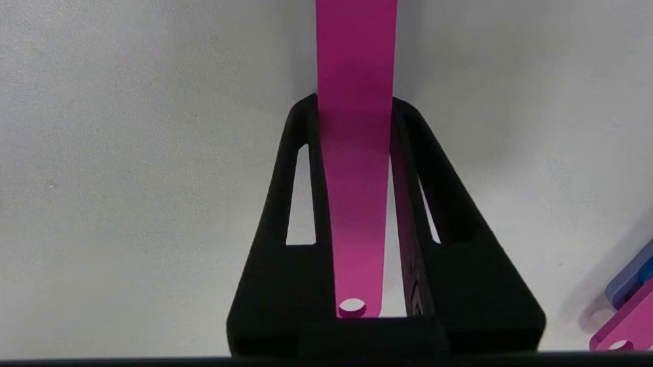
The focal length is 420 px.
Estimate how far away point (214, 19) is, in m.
0.114
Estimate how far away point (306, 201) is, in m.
0.139
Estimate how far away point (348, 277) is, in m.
0.129
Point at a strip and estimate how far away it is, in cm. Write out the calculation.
Location: (357, 27)
Edges: (318, 107), (391, 110)
Size in the image = sqrt((391 - 318)^2 + (110 - 107)^2) = 73 px
Actual size ≈ 1.9 cm
Distance = focal length * actual size / size in the image = 420 * 1.9 / 73 = 10.9 cm
